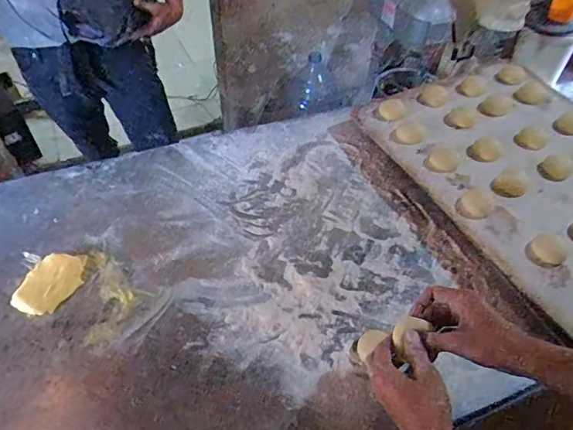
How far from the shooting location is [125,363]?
61.5 centimetres

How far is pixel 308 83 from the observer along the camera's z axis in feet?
7.068

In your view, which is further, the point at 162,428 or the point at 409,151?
the point at 409,151

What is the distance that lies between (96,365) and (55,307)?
4.47 inches

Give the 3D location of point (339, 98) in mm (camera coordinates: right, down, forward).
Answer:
(243, -537, 2184)

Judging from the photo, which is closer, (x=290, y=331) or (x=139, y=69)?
(x=290, y=331)

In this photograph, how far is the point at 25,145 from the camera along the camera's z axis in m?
2.015

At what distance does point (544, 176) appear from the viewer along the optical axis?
0.825m

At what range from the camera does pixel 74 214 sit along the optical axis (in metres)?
0.780

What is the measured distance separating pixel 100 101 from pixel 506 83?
111.0 cm

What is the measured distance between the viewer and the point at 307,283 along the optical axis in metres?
0.716

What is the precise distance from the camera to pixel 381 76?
7.092 ft

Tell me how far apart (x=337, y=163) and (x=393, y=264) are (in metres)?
0.244

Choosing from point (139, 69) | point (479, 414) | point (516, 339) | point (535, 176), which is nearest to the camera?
point (516, 339)

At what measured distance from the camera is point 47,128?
91.51 inches

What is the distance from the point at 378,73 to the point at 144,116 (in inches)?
44.04

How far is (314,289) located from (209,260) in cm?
16.9

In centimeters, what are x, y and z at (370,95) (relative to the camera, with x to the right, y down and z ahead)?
(39.8, -56.9, 225.4)

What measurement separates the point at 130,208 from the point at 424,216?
1.649 feet

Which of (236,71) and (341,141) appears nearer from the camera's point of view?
(341,141)

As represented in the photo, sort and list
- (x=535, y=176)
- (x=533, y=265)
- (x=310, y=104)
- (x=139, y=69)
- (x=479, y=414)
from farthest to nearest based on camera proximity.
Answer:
(x=310, y=104), (x=139, y=69), (x=535, y=176), (x=533, y=265), (x=479, y=414)

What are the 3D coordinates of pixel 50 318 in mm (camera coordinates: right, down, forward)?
(-328, 143, 658)

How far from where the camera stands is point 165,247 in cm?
74.6
